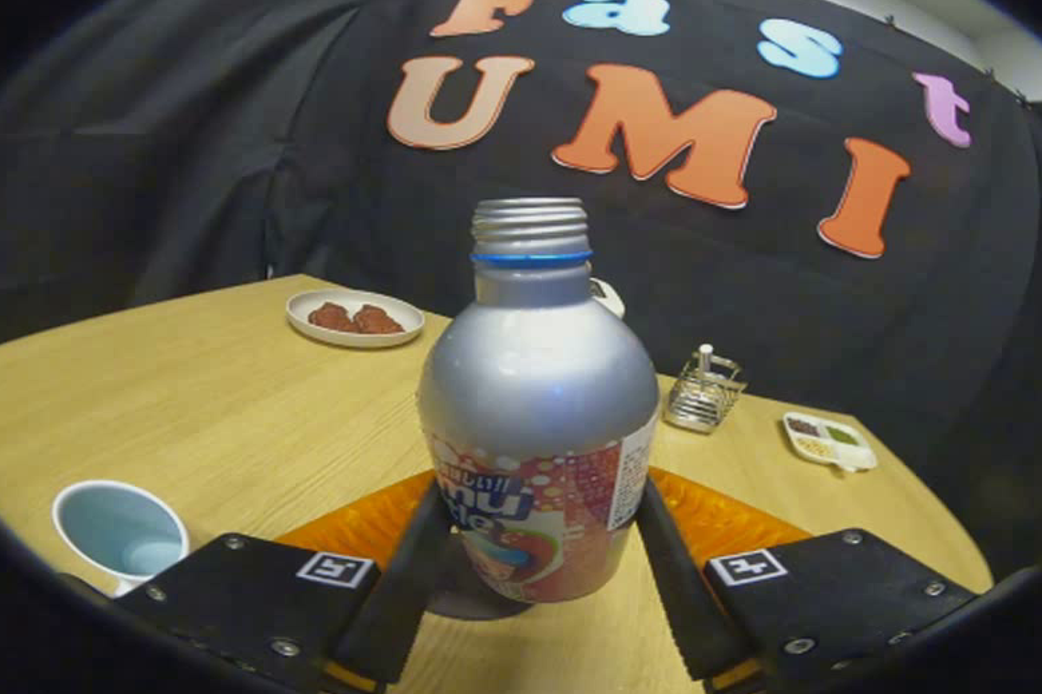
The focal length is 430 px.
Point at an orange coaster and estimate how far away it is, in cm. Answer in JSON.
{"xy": [722, 523], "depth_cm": 10.0}
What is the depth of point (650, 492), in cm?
12.9
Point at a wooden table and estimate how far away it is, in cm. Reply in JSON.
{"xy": [199, 411], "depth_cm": 31.7}
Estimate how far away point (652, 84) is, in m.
0.766
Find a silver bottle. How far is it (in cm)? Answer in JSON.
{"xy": [538, 411], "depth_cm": 9.6}
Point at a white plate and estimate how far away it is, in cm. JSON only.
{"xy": [356, 317], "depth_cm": 67.4}
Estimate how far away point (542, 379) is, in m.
0.098
